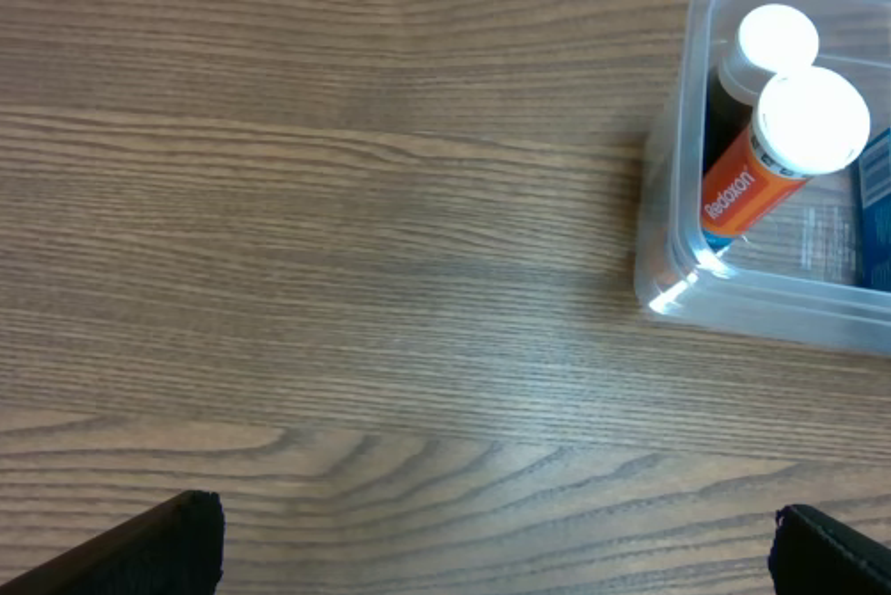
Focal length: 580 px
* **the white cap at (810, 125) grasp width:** 34 mm
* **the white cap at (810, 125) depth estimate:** 171 mm
